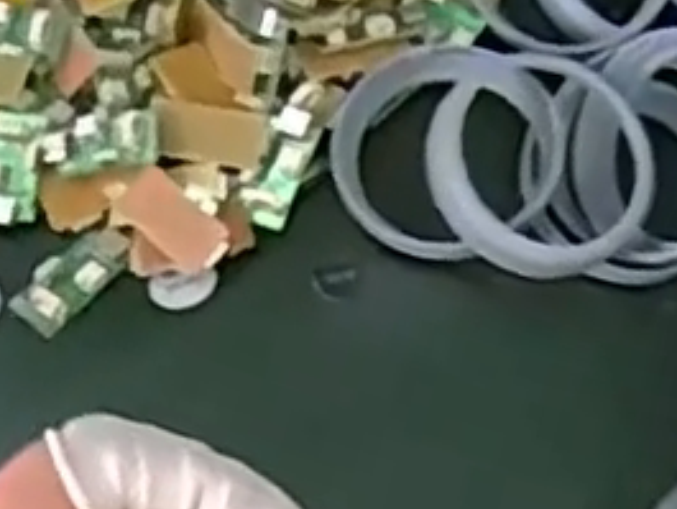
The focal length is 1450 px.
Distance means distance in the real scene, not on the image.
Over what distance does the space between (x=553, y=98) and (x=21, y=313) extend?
14.9 cm

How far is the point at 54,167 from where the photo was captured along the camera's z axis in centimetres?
38.9

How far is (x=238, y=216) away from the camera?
0.379 meters

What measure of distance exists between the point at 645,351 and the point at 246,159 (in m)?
0.118

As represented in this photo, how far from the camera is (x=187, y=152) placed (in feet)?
1.270

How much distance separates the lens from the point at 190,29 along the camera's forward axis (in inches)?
15.98

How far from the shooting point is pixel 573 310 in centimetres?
38.4

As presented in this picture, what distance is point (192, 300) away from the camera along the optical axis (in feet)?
1.228

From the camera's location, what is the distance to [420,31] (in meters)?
0.401

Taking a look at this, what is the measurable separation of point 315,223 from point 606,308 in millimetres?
81

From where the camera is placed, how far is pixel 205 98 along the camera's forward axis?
39.7 centimetres

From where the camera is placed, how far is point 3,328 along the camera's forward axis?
0.378m

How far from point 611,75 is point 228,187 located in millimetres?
107

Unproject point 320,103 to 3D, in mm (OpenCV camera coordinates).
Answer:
(-5, -41, 392)

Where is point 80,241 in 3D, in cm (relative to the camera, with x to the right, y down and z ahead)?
(-6.7, -0.3, 38.6)

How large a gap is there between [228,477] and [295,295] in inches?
4.73

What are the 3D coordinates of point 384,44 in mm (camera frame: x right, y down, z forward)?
(13, -57, 398)
